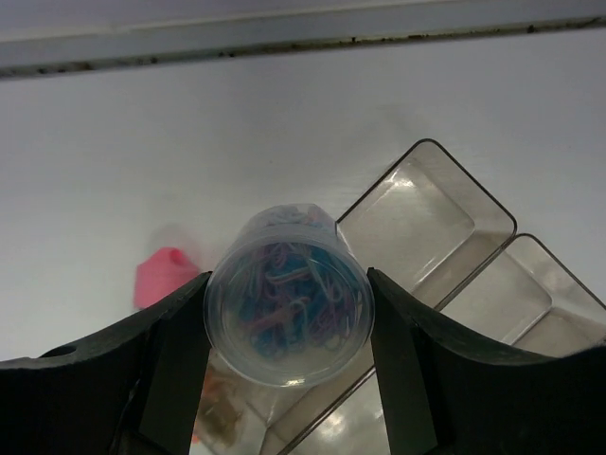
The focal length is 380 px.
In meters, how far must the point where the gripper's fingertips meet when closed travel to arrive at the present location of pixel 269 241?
0.027

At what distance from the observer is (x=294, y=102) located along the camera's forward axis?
0.282 metres

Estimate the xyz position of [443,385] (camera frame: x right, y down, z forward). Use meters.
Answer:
(0.025, 0.028, 0.067)

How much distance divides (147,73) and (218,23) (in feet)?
0.226

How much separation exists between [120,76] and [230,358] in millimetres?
256

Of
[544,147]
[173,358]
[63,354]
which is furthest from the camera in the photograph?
[544,147]

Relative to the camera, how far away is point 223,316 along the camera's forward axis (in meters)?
0.127

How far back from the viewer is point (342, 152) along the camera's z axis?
0.920 feet

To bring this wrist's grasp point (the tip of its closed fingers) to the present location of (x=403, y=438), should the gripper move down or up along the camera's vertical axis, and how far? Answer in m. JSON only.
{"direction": "down", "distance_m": 0.034}

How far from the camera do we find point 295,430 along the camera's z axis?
28.5 cm

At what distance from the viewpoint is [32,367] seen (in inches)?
2.01

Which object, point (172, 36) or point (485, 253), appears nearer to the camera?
point (485, 253)

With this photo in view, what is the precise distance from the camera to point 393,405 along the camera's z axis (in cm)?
10.6

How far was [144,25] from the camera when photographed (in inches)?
11.74

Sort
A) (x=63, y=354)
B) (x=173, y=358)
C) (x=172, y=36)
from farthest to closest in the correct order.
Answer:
(x=172, y=36)
(x=173, y=358)
(x=63, y=354)

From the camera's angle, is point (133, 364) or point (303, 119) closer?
point (133, 364)

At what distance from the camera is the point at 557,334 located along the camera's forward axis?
27.4cm

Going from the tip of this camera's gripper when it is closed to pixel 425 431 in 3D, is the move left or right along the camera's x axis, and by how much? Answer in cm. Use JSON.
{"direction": "right", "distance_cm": 3.1}

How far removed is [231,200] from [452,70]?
0.627 ft

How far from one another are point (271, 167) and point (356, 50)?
0.108 meters

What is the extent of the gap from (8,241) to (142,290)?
13.6 centimetres

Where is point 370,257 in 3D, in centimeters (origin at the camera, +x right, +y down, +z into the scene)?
(4.9, 2.0, 27.9)

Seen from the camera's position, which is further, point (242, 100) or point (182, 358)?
point (242, 100)

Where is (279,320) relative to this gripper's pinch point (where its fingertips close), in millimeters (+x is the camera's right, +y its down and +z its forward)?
(-4, 12, -19)

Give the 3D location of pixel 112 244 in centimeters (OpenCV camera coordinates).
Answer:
(-15.0, 1.1, 29.0)

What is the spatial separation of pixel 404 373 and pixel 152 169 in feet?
0.836

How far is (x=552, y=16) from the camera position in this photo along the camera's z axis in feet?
0.913
